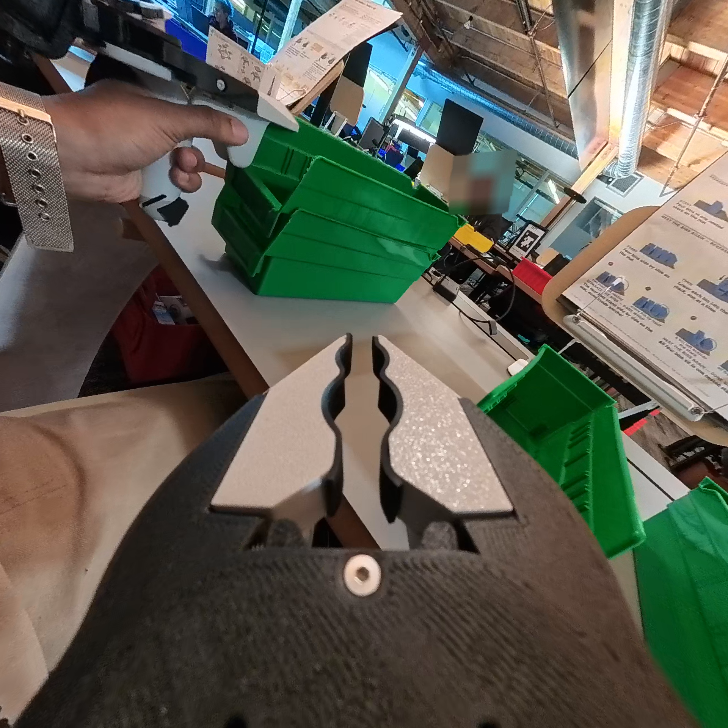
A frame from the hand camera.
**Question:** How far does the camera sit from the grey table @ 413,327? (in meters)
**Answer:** 0.490

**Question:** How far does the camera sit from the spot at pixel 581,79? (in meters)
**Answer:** 3.390

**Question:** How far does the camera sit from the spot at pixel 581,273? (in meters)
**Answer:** 0.503

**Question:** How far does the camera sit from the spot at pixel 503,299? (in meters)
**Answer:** 2.116

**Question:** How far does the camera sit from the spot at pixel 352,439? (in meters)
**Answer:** 0.244

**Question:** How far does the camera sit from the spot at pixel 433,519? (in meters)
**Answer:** 0.067

